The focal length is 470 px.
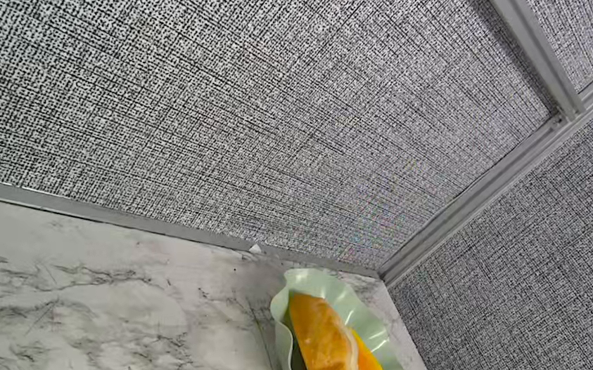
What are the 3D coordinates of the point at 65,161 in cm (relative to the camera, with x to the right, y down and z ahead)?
(-24.0, -2.2, 51.6)

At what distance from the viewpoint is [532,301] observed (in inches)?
30.53

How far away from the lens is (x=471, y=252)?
861mm

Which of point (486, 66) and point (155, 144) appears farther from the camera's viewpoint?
point (486, 66)

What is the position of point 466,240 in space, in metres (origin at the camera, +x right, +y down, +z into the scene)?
(0.327, 0.100, 0.871)

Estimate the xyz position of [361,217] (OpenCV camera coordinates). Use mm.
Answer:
(115, 54, 789)

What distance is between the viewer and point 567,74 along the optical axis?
722mm

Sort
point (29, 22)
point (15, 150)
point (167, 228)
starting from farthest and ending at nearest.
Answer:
point (167, 228) > point (15, 150) > point (29, 22)

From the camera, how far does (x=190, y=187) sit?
0.604 m

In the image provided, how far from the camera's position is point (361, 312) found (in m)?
0.663

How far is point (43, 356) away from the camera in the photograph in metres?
0.389

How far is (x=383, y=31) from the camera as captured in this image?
1.793 ft

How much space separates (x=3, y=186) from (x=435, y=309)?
72.0cm

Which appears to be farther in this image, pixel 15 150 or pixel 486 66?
pixel 486 66

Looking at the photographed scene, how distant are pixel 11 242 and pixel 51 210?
61 millimetres

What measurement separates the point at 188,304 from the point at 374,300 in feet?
1.318

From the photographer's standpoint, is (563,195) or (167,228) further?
(563,195)

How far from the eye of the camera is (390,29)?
0.548 meters

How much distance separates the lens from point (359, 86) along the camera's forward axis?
592mm

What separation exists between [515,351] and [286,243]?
16.89 inches

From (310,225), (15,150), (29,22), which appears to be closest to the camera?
(29,22)

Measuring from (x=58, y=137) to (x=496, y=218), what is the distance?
0.711m

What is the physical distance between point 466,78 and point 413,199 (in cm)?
23.3
